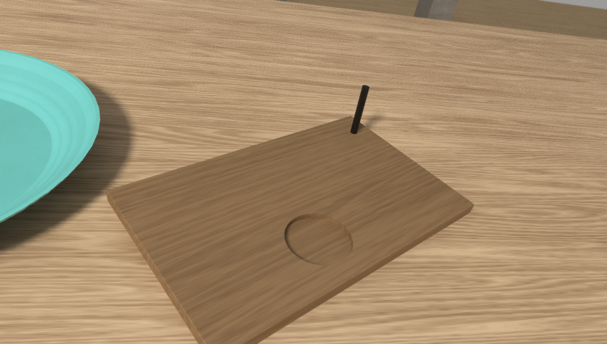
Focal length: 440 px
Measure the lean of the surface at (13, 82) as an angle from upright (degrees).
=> 56
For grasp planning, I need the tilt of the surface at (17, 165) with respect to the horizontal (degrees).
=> 0
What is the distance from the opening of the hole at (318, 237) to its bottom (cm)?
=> 0.4
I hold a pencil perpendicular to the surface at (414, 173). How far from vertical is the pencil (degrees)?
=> 0
